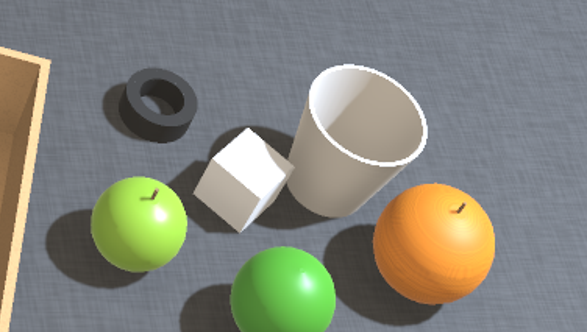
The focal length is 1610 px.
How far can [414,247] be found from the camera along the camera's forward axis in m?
1.05

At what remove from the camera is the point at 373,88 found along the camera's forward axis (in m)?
1.11

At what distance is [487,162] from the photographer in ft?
3.97

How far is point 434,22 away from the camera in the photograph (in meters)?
1.28

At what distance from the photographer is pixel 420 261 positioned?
1047mm

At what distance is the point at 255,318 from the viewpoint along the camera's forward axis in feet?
3.24

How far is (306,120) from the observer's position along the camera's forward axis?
1070 millimetres

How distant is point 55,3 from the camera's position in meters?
1.14
